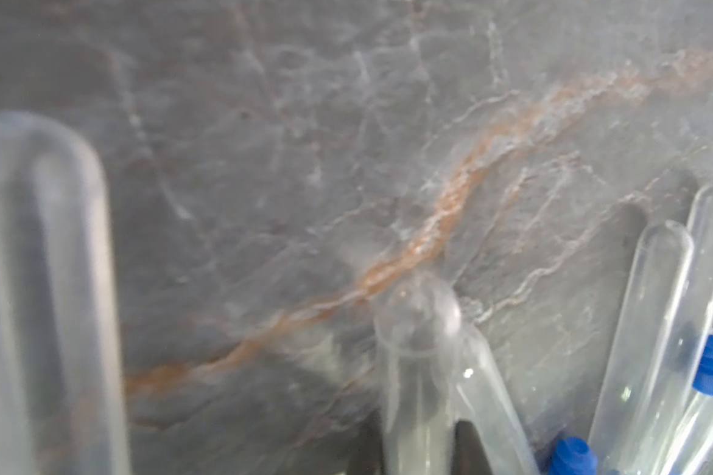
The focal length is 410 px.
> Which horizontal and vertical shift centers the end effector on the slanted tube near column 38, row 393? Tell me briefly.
5.1 cm left and 4.2 cm up.
